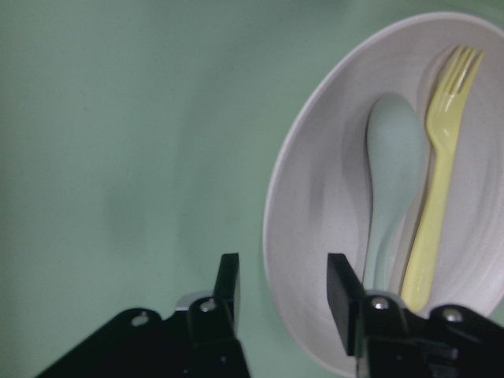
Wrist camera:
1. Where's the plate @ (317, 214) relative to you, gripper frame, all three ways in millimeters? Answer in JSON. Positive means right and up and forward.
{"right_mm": 19, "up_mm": 18, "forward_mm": 37}
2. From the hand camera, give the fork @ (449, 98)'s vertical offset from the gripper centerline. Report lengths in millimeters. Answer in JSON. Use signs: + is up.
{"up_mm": 77}
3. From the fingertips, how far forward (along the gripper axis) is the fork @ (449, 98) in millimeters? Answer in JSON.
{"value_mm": 64}
